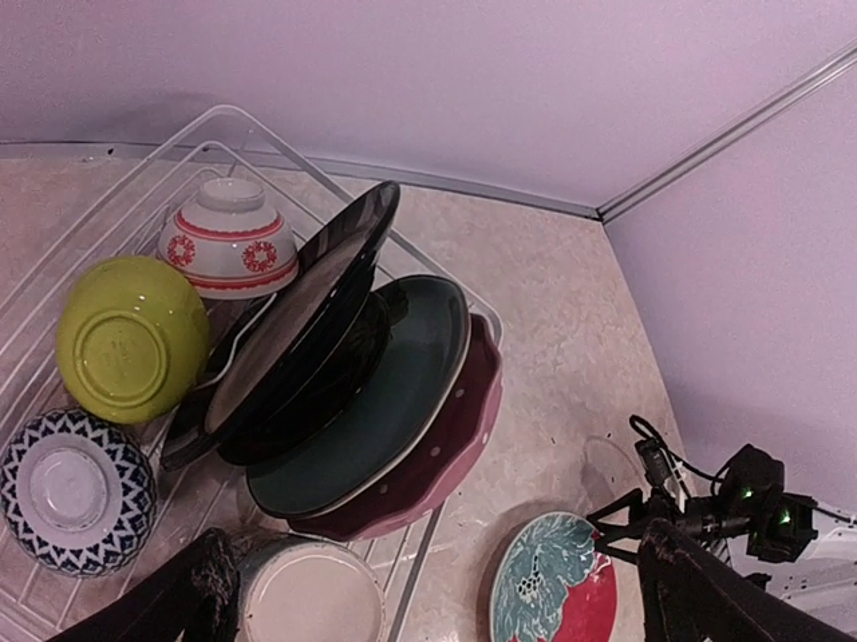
Prompt: For alignment with the cream mug, how should the TCP move across and up or down in its own frame? Use mm.
Response: 56 mm to the left, 112 mm down

Prompt: Am I to the right of the blue-white bowl located at (74,488), meaning I should slide left?
Response: Yes

Prompt: Left or right of the gripper: the red-white bowl located at (230,241)?
Response: Left

Prompt: How far in front of the end effector tip, along its axis, is the lime green bowl located at (131,337)? Use mm.
Response: 148 mm

Prompt: Give the along-axis distance from the fingertip plane to the red-white bowl located at (230,241). Use mm.
Response: 226 mm

Prompt: How far forward must the end effector still travel before its fingertips come level with the blue-white bowl located at (74,488)? Use mm.
Response: 79 mm

Prompt: What is the forward (approach-axis) distance from the jaw tips to the dark teal plate located at (368,401)? Use mm.
Response: 157 mm

Prompt: From fingertips to the pink dotted plate located at (449,435), what's the distance? Use mm.
Response: 158 mm

